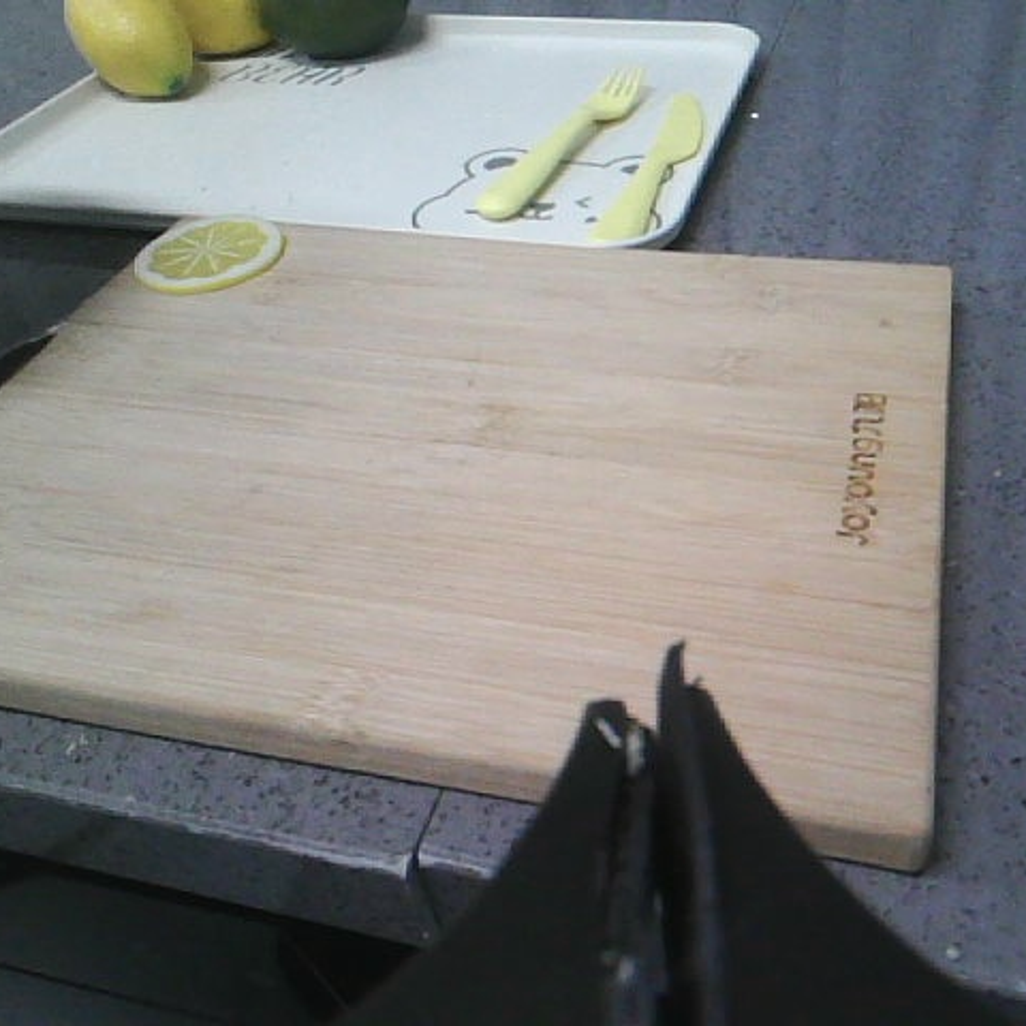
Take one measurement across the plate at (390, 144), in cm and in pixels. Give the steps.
Actual size ≈ 37.2 cm
Edges: (28, 114), (718, 135)
Size in pixels = √((718 - 28)² + (135 - 114)²) = 690 px
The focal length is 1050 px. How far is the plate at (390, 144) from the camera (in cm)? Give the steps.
Depth = focal length × actual size / size in pixels = 1050 × 37.2 / 690 = 56.6 cm
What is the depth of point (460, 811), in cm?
25.5
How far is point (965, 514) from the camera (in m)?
0.321
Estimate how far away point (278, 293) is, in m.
0.411
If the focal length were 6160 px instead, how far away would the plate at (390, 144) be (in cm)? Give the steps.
Depth = focal length × actual size / size in pixels = 6160 × 37.2 / 690 = 332.1 cm
